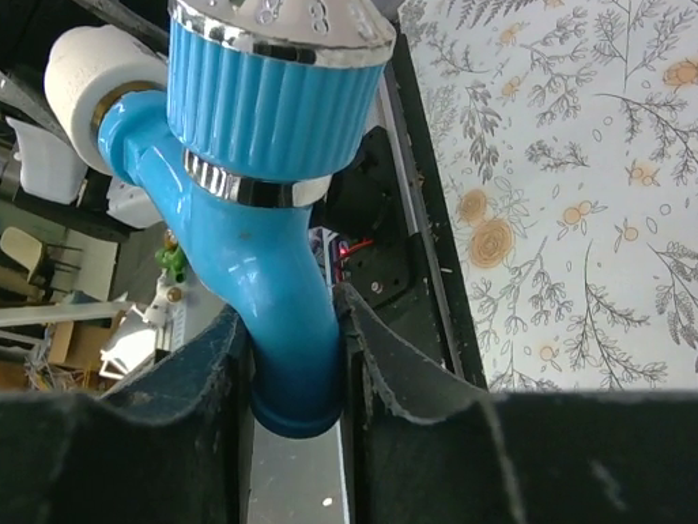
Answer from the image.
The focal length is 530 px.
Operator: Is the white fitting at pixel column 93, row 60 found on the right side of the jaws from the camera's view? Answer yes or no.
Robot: no
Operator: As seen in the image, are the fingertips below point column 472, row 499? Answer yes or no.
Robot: no
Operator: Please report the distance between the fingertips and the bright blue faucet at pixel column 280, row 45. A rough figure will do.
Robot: ~8 centimeters
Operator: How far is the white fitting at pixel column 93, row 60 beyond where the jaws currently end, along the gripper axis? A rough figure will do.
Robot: ~5 centimeters
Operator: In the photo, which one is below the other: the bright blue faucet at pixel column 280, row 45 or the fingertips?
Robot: the fingertips
